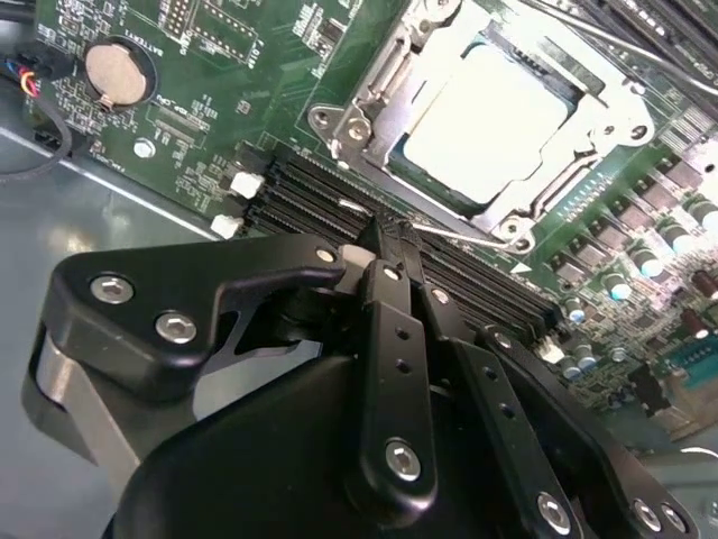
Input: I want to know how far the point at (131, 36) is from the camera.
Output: Roughly 14.5 centimetres.
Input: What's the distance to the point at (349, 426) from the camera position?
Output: Roughly 7.0 centimetres.
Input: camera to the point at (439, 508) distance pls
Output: Roughly 6.6 centimetres.
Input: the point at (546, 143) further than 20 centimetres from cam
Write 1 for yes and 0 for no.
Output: 0
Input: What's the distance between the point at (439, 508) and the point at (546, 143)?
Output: Roughly 12.5 centimetres.
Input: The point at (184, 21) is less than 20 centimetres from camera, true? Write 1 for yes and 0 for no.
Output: 1
